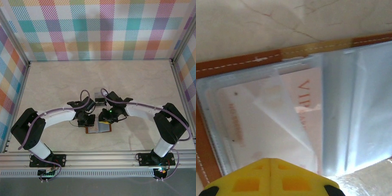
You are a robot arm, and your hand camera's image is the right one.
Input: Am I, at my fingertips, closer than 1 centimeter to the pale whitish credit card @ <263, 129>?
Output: no
